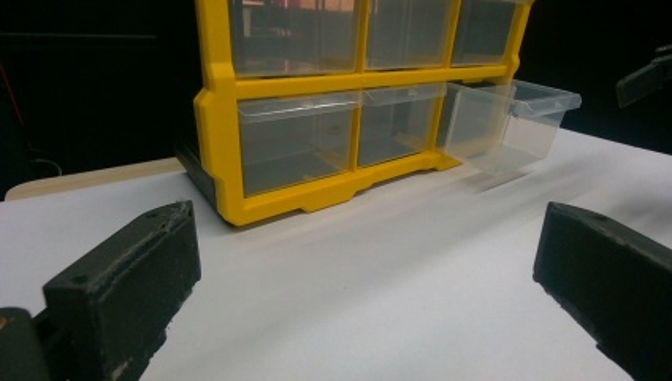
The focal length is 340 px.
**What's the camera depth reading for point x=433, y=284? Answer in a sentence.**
Seen from the camera, point x=433, y=284 lies at a depth of 242 millimeters.

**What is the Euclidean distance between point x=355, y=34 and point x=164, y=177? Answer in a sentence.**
distance from point x=355, y=34 to point x=164, y=177 is roughly 245 millimeters

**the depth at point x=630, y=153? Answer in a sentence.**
Looking through the camera, point x=630, y=153 is about 528 millimeters away.

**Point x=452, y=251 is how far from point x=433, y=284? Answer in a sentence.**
The actual distance between point x=433, y=284 and point x=452, y=251 is close to 47 millimeters.

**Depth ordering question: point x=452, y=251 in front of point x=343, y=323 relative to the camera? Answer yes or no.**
No

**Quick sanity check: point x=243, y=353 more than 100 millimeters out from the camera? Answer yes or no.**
Yes

